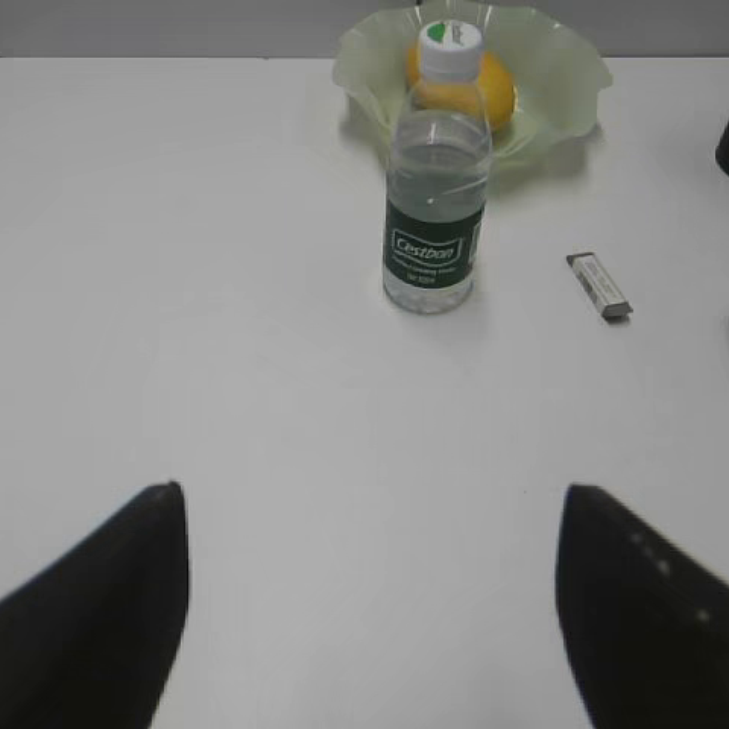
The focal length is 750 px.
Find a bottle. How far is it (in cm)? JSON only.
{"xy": [439, 160], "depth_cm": 39.8}
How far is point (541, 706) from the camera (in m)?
0.324
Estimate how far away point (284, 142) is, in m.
0.598
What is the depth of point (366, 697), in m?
0.326
